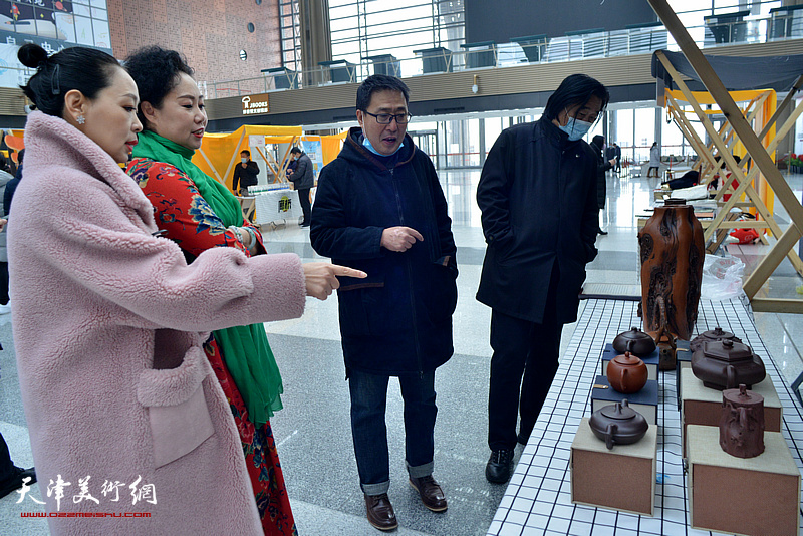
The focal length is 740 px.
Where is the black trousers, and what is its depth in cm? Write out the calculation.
Location: (516, 363)
Edges: (500, 448), (556, 267)
Size in pixels = sqrt((556 - 500)^2 + (448 - 267)^2) = 189 px
Real size: about 76.6 cm
Depth = focal length * real size / size in pixels = 740 * 76.6 / 189 = 299.9 cm
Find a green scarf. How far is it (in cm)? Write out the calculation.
Location: (230, 339)
Edges: (154, 132), (270, 416)
Size in pixels = sqrt((270 - 154)^2 + (416 - 132)^2) = 307 px
Real size: about 84.0 cm
Depth = focal length * real size / size in pixels = 740 * 84.0 / 307 = 202.5 cm
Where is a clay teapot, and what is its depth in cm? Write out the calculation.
Location: (727, 364)
Edges: (692, 360), (765, 370)
Size in pixels = sqrt((765 - 692)^2 + (370 - 360)^2) = 74 px
Real size: about 18.0 cm
Depth = focal length * real size / size in pixels = 740 * 18.0 / 74 = 180.0 cm
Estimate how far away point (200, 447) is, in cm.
162.3
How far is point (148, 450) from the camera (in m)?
1.54
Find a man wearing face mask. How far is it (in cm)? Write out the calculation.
Location: (534, 255)
Edges: (501, 481), (567, 77)
Size in pixels = sqrt((567 - 501)^2 + (481 - 77)^2) = 409 px
Real size: about 158.9 cm
Depth = focal length * real size / size in pixels = 740 * 158.9 / 409 = 287.5 cm
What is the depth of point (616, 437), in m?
1.59
